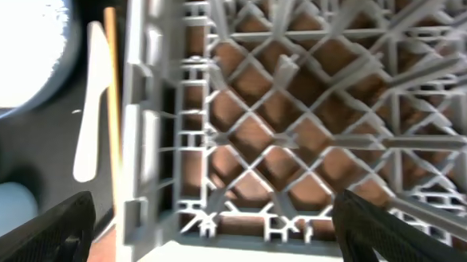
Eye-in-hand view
The rice sits 12.1 in from the camera.
To be in line with the rice, the fingertips should slide 9.5 in to the left.
Aligning the fingers with the rice, as seen in the wrist camera, takes a vertical move of 2.1 in up.
